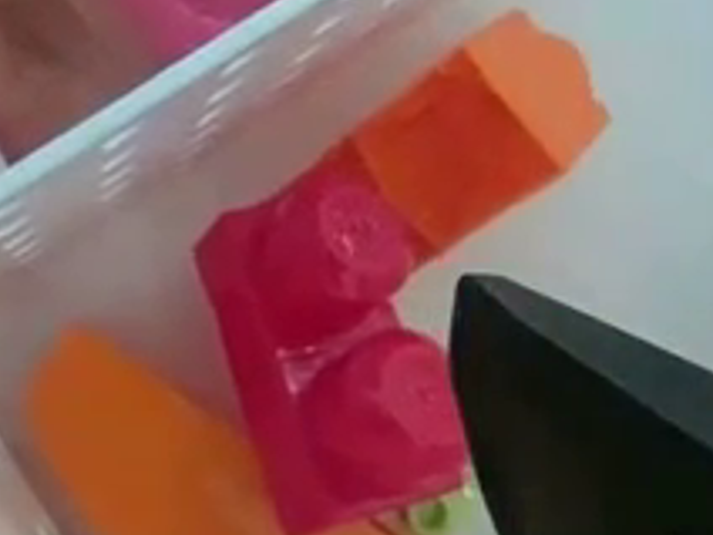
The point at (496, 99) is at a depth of 21.5 cm.
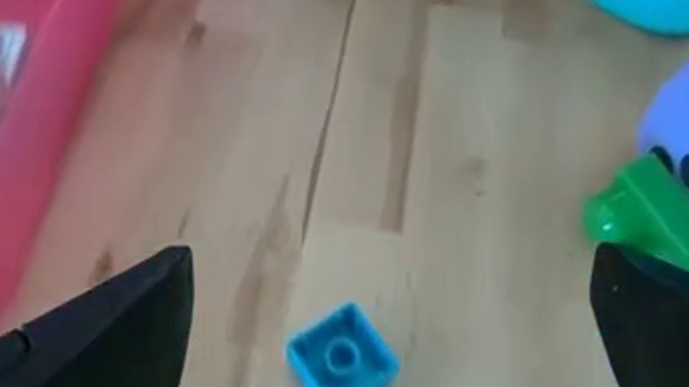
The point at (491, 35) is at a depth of 37.4 cm.
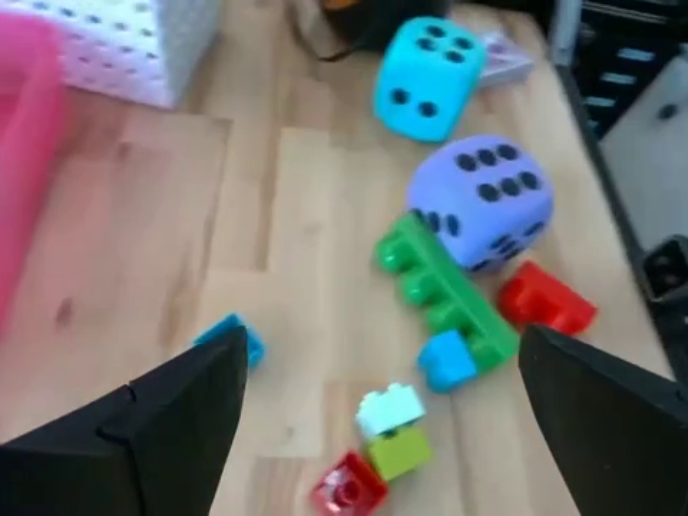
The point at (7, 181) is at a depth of 28.3 cm.
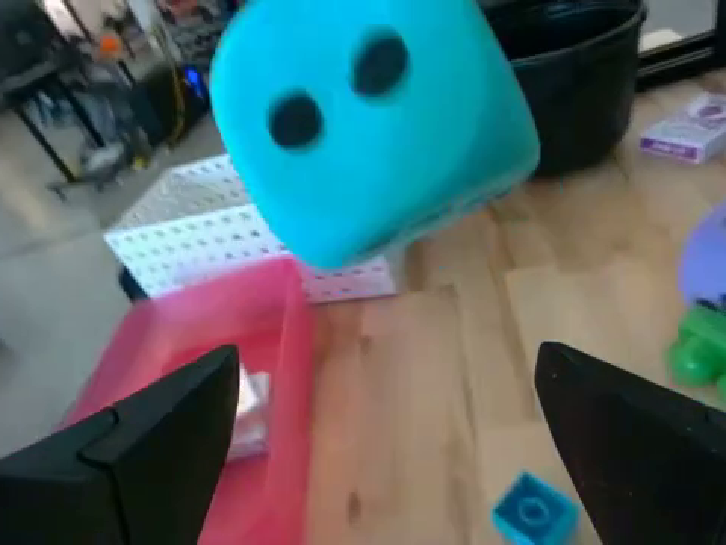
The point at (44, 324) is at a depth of 267.3 cm.
